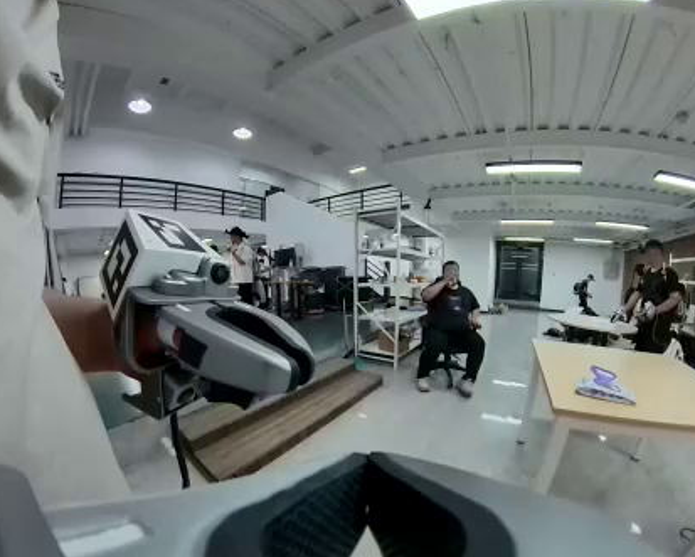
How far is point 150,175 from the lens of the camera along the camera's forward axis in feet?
19.736

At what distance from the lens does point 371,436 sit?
1.651 meters

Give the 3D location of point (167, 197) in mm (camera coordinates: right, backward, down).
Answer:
(-5059, -6494, -2434)

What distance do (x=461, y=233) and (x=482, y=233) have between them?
544mm

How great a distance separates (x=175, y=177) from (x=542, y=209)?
978.9 cm

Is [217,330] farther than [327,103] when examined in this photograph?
No

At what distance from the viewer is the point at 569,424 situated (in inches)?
21.13

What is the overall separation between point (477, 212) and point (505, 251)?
138.0cm

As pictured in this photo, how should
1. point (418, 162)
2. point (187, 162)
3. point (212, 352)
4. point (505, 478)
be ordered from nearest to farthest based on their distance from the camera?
point (212, 352) < point (505, 478) < point (418, 162) < point (187, 162)

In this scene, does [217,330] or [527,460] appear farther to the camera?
[527,460]

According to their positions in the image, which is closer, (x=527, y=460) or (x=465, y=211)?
(x=527, y=460)

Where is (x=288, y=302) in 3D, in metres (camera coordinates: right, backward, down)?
(-1.338, -5.701, 0.513)

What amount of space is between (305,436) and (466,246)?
6.371 meters

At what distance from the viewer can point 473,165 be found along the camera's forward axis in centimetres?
384.5

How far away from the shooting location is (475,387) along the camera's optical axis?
7.655 feet

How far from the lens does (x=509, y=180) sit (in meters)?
4.180

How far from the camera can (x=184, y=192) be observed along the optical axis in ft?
22.620

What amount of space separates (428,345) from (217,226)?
7699 millimetres

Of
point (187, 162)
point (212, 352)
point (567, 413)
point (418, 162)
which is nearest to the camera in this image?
point (212, 352)

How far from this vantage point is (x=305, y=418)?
1.760 metres

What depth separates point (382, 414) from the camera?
1953 millimetres

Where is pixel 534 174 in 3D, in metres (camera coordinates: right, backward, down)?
(3.114, -3.673, -1.919)

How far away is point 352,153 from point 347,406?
309.2 cm
